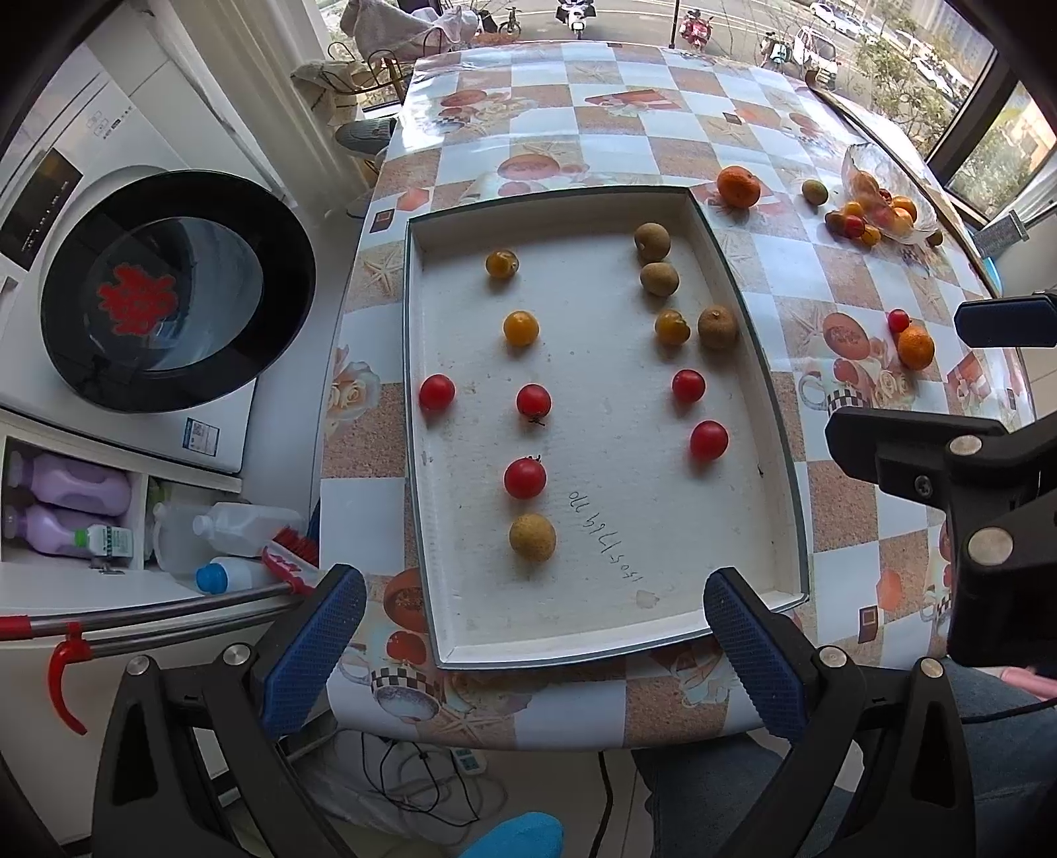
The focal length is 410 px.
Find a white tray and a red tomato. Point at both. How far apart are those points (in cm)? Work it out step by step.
White tray: pixel (614, 439), depth ≈ 23.7 cm
Red tomato: pixel (526, 478), depth ≈ 21.7 cm
Difference in the image plane ≈ 5.6 cm
Depth difference = 23.7 − 21.7 = 2.0 cm
Straight-line distance = √(difference in the image plane² + depth difference²) = √(5.6² + 2.0²) = 5.9 cm
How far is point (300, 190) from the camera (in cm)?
86.1
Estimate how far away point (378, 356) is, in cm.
26.6
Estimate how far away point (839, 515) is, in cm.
22.0
